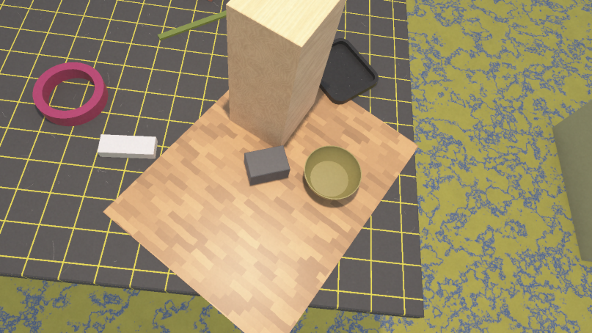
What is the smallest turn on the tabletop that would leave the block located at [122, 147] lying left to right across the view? 1 deg
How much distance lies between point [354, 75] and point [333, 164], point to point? 18.1 cm
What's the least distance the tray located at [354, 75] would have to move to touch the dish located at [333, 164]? 9.8 cm
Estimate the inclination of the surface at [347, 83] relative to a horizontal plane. 0 deg
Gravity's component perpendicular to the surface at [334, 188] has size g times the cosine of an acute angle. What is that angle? 0 deg
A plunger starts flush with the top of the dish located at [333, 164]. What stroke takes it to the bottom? 2.7 cm
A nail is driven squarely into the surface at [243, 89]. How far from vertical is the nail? 90 deg
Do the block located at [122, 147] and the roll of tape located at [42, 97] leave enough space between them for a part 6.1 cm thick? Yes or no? no
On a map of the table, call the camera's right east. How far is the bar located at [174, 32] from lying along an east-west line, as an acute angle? 31 deg
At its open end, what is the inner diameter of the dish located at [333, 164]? 8.3 cm
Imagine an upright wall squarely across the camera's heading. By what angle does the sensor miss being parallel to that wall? 65 deg
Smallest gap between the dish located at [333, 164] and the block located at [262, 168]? 2.0 cm
